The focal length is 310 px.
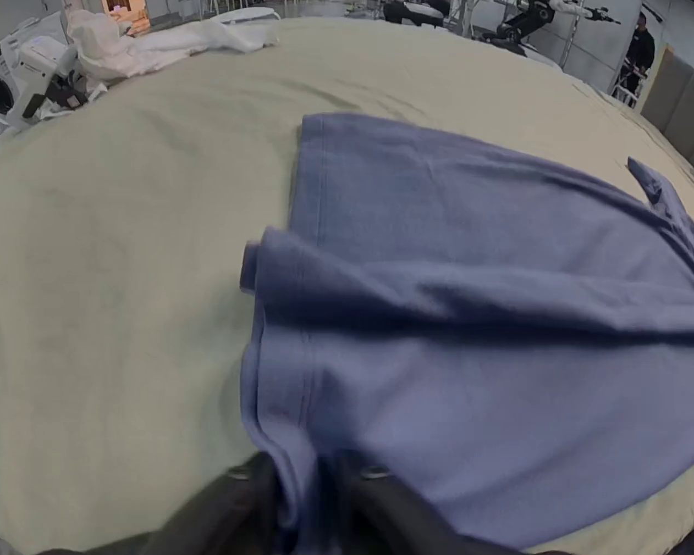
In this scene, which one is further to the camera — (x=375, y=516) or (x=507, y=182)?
(x=507, y=182)

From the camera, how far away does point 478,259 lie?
18.1 centimetres

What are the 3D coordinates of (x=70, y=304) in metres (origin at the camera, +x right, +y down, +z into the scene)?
(-0.165, 0.011, 0.137)

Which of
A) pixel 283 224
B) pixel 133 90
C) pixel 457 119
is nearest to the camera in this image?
pixel 283 224

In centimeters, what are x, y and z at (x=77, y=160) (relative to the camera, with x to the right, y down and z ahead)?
(-27.7, -13.8, 23.3)

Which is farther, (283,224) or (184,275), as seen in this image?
(283,224)

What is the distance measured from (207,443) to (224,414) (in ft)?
0.049

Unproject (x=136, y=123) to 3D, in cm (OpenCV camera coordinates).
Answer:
(-22.7, -18.3, 27.1)

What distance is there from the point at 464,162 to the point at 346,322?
17.5cm

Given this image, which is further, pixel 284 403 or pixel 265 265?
pixel 265 265

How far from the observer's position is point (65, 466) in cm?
8.6

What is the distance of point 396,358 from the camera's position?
13.7 centimetres

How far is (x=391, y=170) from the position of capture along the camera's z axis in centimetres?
22.0

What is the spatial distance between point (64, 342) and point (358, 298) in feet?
0.545

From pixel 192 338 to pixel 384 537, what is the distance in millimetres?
120

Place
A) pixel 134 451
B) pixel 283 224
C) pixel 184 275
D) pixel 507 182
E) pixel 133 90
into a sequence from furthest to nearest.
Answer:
pixel 133 90 → pixel 507 182 → pixel 283 224 → pixel 184 275 → pixel 134 451

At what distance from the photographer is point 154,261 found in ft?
0.521

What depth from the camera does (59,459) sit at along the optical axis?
8.7 cm

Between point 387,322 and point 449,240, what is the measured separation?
2.89 inches

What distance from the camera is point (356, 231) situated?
0.183 meters

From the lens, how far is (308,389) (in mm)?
119

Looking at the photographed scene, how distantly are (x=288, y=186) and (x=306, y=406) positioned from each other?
0.145 metres

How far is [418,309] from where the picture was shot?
0.147 m
